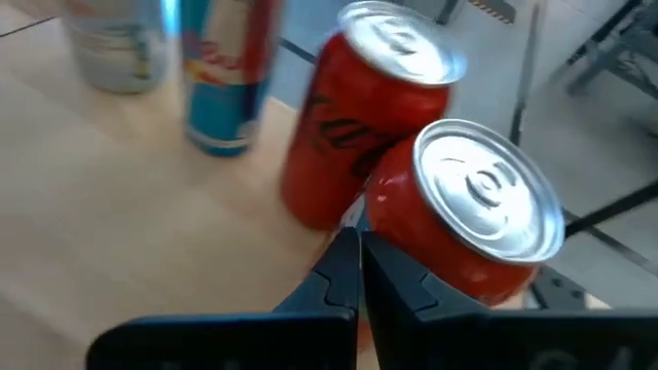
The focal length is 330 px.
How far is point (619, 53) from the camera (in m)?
2.38
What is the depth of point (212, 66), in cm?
16.2
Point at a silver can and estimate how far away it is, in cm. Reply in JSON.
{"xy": [115, 29], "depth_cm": 18.5}
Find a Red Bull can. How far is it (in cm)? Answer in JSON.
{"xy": [229, 27], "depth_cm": 14.6}
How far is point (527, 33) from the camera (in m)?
2.97
